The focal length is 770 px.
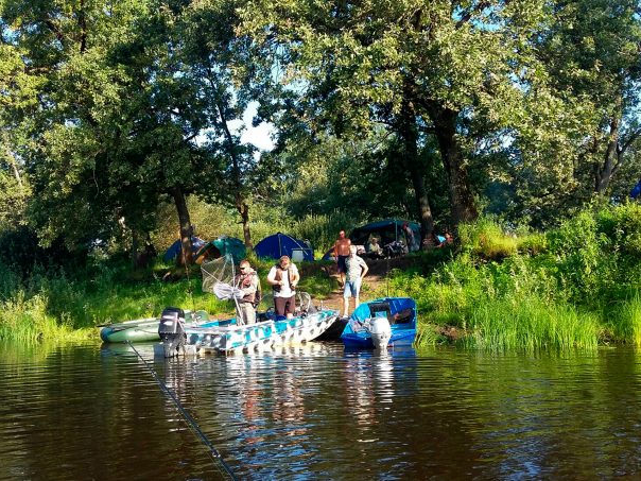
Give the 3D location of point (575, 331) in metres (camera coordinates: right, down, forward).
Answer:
(5.76, 2.06, 17.33)

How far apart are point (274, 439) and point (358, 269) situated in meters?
12.5

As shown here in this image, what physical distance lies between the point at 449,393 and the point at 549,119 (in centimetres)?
1365

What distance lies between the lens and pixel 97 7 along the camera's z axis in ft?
97.6

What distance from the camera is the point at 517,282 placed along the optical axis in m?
19.8

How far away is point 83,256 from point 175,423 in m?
29.3

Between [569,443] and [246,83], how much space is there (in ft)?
67.9

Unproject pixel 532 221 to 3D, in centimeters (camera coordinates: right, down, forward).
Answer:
(1193, -108, 4331)

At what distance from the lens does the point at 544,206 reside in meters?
42.1

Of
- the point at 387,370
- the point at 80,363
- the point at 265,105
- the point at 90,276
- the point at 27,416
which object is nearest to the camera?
the point at 27,416

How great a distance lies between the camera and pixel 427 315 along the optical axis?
21109 mm

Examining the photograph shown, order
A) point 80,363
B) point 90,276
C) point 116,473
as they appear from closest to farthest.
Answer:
point 116,473, point 80,363, point 90,276

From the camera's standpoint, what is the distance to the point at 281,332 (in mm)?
18756

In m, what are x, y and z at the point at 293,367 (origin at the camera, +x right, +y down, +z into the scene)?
(-0.52, 2.43, 14.67)

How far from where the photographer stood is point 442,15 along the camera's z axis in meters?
22.5

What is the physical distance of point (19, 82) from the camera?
28546 mm

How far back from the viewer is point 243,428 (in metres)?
8.97

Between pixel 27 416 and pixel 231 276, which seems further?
pixel 231 276

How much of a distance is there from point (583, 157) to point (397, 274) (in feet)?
42.0

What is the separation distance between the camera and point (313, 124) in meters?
23.7

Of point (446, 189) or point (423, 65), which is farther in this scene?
point (446, 189)

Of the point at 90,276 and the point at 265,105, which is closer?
the point at 265,105

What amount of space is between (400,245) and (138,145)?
11.3 m
